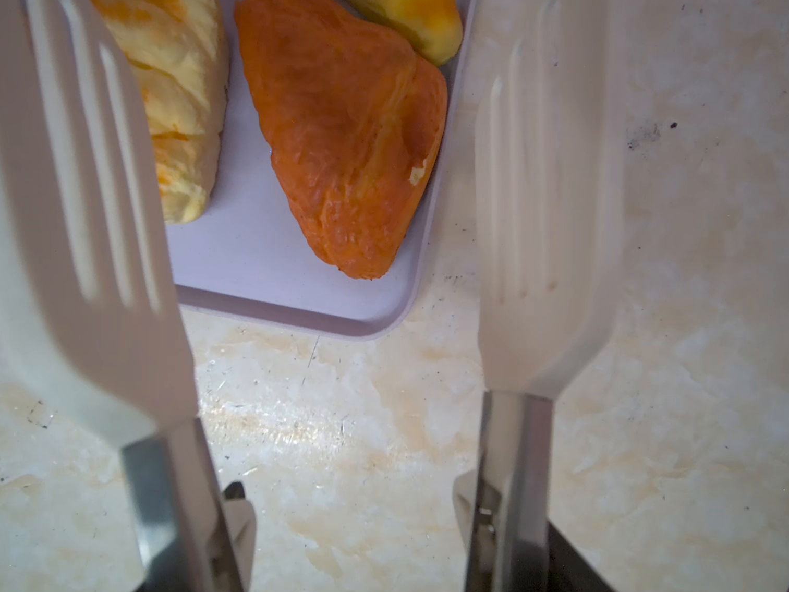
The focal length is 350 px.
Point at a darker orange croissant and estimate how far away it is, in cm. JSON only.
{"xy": [346, 94], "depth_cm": 15.7}
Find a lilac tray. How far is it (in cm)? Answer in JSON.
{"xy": [245, 265], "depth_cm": 20.2}
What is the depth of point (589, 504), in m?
0.230
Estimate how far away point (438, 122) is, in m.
0.183
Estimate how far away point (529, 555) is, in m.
0.062
